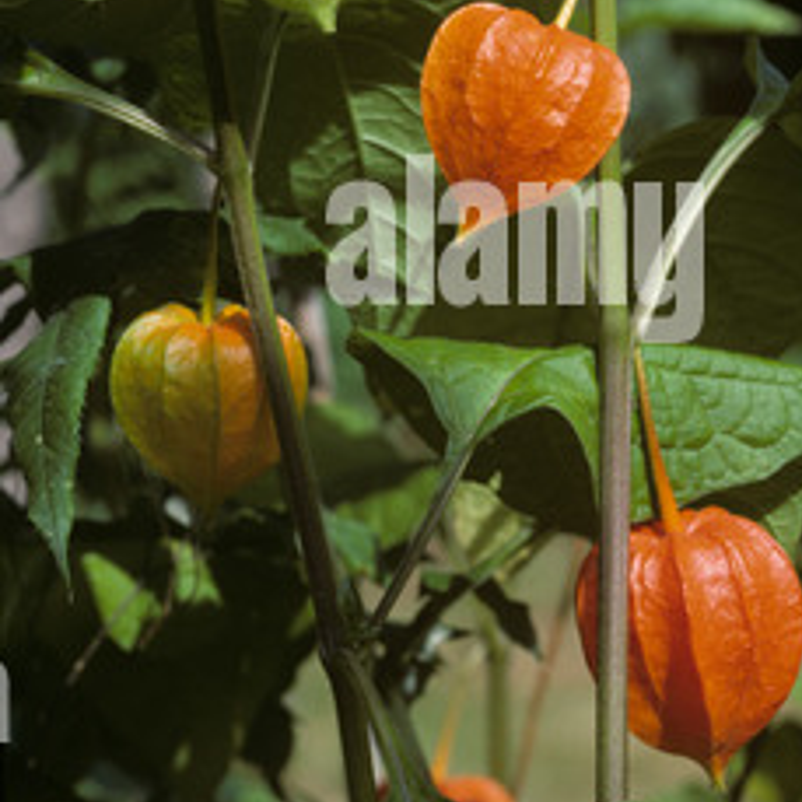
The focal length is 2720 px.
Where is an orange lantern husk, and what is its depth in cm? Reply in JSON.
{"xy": [702, 628], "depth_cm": 54.0}
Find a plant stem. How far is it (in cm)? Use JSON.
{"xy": [614, 204], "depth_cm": 55.8}
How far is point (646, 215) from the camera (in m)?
0.665
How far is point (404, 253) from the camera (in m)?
0.626
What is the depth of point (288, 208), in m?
0.639
